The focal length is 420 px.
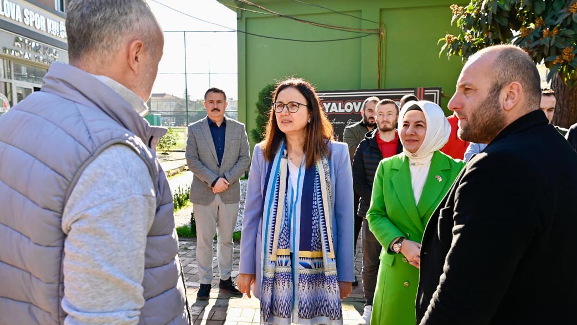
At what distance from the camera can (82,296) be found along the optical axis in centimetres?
104

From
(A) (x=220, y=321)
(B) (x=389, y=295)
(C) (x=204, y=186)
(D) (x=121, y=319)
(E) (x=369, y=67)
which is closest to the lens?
(D) (x=121, y=319)

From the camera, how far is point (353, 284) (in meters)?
4.84

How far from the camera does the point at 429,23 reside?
12.7m

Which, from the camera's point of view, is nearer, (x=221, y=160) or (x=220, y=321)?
(x=220, y=321)

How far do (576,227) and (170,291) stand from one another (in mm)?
1294

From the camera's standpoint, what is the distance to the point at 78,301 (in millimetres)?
1049

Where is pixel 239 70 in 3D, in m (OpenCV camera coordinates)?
(-1.67, -3.13, 14.32)

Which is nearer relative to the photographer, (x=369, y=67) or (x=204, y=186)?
(x=204, y=186)

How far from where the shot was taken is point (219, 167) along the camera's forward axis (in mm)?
4675

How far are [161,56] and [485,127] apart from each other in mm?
1167

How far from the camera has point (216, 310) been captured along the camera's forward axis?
4065mm

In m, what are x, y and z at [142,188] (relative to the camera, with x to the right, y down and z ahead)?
(-0.39, 0.07, 1.11)

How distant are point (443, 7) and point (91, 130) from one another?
525 inches

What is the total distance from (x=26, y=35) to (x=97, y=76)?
14.7 meters

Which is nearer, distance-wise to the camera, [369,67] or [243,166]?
[243,166]

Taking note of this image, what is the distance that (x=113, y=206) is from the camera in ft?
3.41

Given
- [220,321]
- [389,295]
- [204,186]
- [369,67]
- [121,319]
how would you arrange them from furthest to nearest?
1. [369,67]
2. [204,186]
3. [220,321]
4. [389,295]
5. [121,319]

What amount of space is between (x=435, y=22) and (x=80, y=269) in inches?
526

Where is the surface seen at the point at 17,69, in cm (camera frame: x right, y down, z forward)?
(-840, -287, 1309)

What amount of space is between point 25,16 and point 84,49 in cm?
1472

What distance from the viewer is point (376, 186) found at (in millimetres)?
2912

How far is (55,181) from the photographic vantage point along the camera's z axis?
1059 mm
